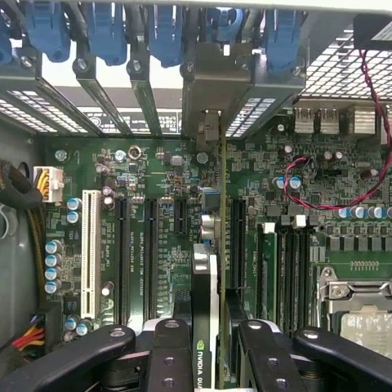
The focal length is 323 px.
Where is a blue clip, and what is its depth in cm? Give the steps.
Location: (109, 33)
Edge pixels: (88, 36), (124, 32)
Span in the image = sqrt((124 - 88)^2 + (36 - 32)^2) = 36 px
Physical span ≈ 1.2 cm
Depth = focal length * physical span / span in the image = 323 * 1.2 / 36 = 10.8 cm
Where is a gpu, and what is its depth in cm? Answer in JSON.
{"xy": [206, 285], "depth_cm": 13.8}
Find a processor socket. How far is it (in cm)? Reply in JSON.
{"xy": [370, 315], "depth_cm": 22.9}
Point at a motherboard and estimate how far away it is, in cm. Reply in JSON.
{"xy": [153, 171], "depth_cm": 23.0}
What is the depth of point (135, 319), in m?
0.226
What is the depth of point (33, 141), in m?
0.218
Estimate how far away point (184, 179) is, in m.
0.230
